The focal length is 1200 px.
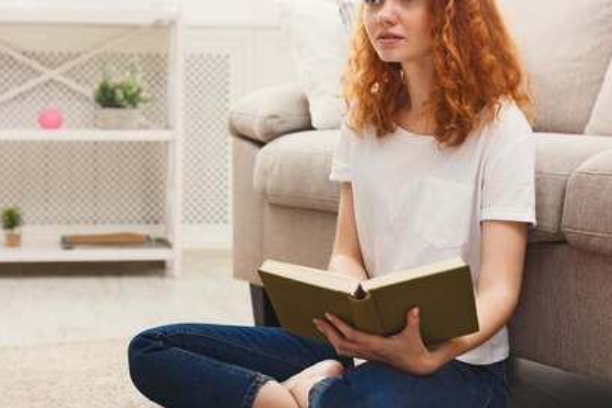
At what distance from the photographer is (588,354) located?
1.86 meters

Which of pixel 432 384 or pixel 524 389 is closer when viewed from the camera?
pixel 432 384

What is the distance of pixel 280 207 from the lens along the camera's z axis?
269cm

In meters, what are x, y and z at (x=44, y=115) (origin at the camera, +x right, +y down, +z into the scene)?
(-0.85, -0.29, 3.83)

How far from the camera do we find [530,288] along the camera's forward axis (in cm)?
196

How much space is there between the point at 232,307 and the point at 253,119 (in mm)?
665

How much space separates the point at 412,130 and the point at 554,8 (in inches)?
39.6

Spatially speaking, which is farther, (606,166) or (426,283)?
(606,166)

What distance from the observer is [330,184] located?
2413 mm

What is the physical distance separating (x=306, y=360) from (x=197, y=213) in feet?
7.68

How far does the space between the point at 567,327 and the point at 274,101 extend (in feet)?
3.68

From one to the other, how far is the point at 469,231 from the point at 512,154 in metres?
0.13

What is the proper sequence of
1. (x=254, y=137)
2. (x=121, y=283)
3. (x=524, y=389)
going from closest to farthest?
1. (x=524, y=389)
2. (x=254, y=137)
3. (x=121, y=283)

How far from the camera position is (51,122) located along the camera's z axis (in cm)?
384

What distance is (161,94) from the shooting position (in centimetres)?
415

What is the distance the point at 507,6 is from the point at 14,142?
6.24 feet

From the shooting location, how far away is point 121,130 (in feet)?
12.5

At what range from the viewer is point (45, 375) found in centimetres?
233

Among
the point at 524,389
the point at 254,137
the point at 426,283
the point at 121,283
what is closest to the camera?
the point at 426,283

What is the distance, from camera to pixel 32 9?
12.1ft

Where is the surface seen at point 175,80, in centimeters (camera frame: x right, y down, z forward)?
(-42, -39, 378)

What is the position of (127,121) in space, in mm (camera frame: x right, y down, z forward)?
(-579, -267, 3849)

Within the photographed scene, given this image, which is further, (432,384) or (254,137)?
(254,137)
